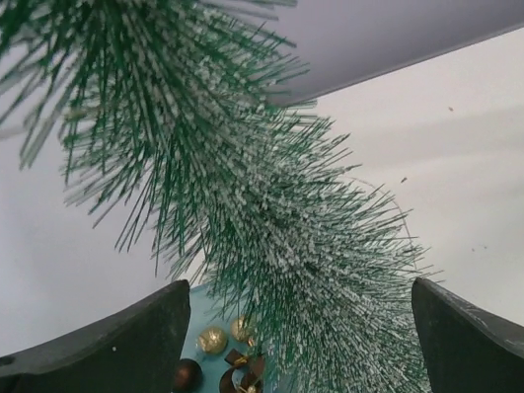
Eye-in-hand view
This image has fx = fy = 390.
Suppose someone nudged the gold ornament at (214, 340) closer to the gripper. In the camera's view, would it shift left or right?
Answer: right
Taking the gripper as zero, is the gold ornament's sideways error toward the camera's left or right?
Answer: left
